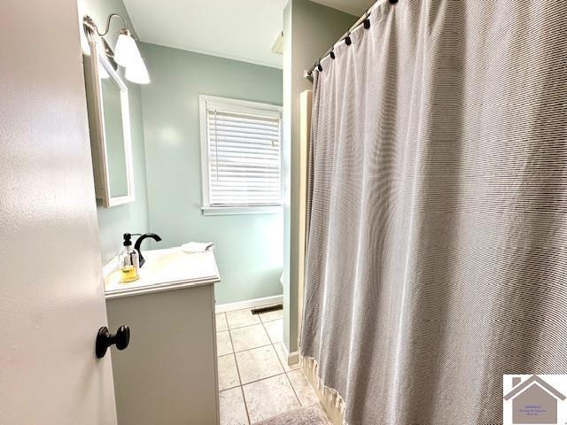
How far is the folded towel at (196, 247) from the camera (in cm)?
155.9
